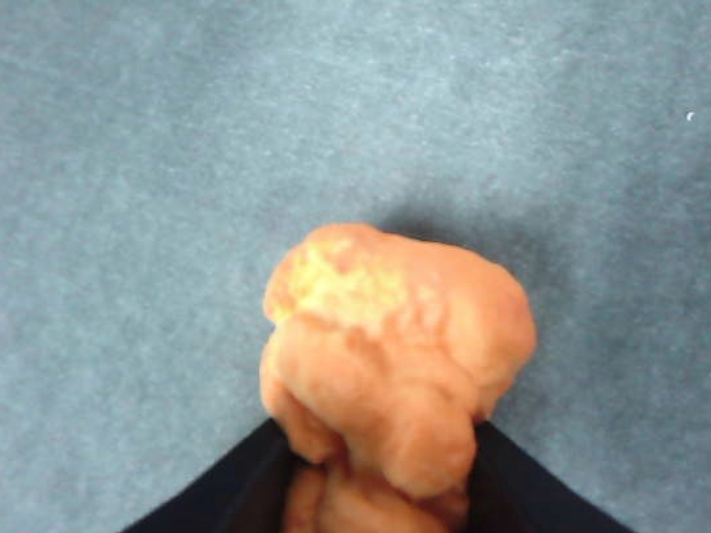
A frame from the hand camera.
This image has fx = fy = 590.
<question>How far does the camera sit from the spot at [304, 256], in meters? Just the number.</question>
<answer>0.111</answer>
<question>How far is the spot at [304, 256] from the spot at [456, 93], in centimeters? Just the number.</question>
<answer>6.5</answer>
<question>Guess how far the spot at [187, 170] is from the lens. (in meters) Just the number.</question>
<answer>0.155</answer>
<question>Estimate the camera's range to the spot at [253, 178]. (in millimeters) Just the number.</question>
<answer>152</answer>
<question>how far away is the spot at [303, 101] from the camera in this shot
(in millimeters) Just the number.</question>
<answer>153</answer>
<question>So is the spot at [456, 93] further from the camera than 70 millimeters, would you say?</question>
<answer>Yep.</answer>
